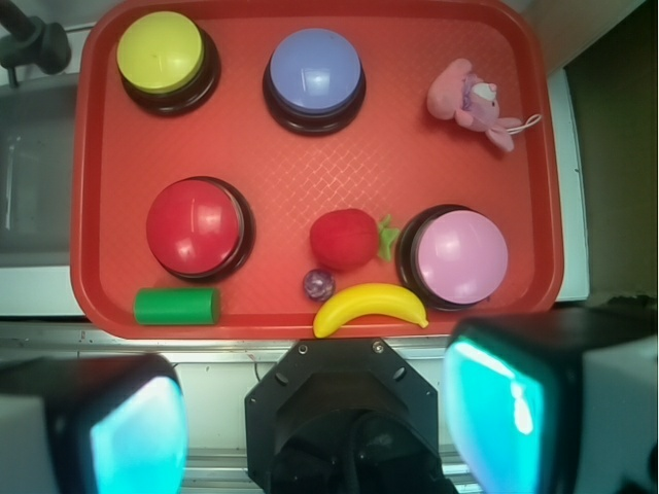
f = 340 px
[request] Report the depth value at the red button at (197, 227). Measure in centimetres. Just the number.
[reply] 24.1
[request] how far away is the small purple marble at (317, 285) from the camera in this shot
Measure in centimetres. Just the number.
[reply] 25.8
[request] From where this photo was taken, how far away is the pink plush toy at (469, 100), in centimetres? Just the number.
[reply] 26.7
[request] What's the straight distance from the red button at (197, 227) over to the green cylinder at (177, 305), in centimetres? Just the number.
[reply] 6.0
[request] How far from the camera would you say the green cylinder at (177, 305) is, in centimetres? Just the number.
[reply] 25.1
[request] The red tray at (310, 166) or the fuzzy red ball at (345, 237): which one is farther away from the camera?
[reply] red tray
